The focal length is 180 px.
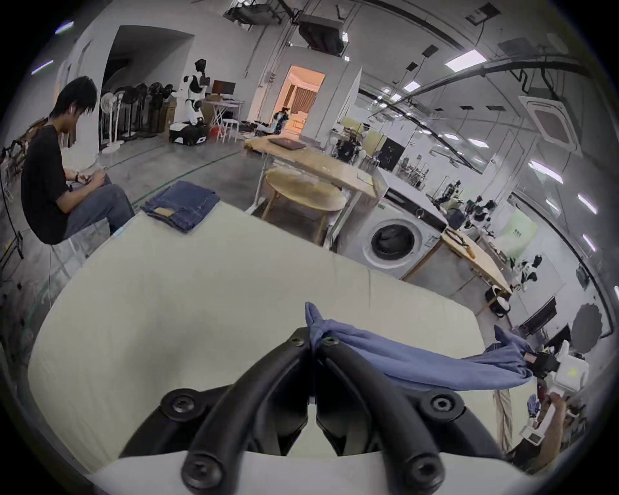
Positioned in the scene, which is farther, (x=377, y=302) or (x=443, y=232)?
(x=443, y=232)

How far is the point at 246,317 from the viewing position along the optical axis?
1.494 feet

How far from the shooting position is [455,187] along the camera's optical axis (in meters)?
4.733

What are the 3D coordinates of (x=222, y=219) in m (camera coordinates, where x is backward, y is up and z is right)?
(-0.680, 0.114, -0.348)

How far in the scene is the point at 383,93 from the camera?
4962mm

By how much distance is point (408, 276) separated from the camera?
1.557 m

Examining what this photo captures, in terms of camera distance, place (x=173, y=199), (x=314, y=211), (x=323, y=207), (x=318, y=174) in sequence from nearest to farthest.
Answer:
(x=173, y=199), (x=318, y=174), (x=323, y=207), (x=314, y=211)

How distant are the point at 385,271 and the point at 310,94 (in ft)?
19.618

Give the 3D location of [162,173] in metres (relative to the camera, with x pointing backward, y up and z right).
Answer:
(-1.646, 0.905, -1.796)

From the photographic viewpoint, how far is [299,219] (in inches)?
75.93

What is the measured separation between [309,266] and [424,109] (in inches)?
326.91

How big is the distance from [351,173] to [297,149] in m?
0.471

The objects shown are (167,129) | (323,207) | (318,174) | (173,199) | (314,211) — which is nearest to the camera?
(173,199)

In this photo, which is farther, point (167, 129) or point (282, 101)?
point (282, 101)

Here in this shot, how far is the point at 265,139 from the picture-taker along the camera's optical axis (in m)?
1.236

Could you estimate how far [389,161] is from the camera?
6391mm

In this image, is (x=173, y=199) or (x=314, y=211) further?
(x=314, y=211)

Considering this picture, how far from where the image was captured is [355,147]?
7.159ft

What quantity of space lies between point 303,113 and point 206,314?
6.484 meters

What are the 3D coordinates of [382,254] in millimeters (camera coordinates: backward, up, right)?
(-1454, -53, 606)

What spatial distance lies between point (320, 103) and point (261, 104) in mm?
1815

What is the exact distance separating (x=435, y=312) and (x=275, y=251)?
0.848 metres

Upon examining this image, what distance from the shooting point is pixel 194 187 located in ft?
2.302
